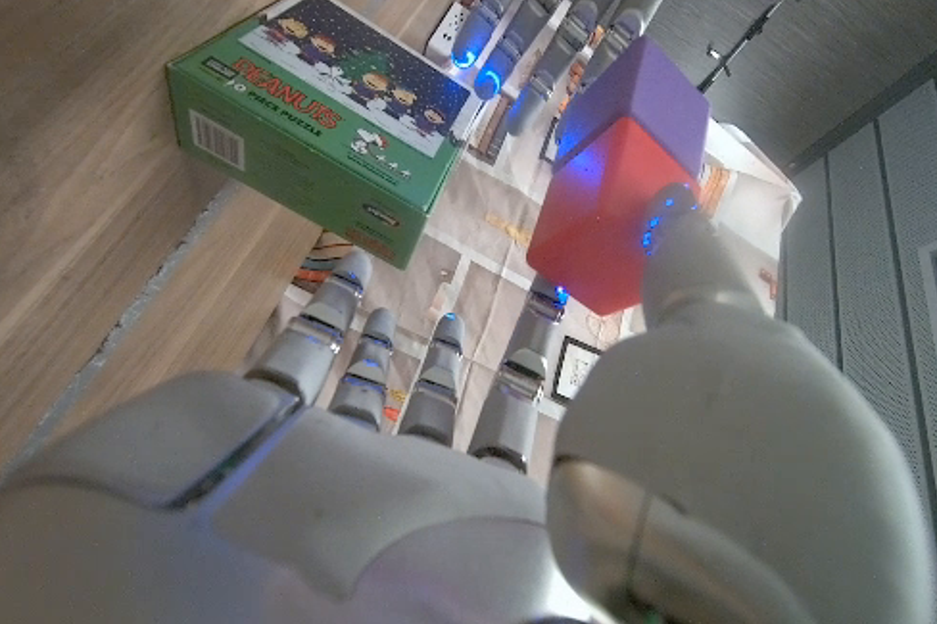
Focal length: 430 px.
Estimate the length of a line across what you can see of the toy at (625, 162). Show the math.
Actual size ≈ 8.6 cm
Endpoints: (561, 284), (677, 67)
Size in the image = √((677 - 561)² + (284 - 67)²) = 246 px
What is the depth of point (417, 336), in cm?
61.4
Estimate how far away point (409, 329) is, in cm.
61.4
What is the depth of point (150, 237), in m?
0.274
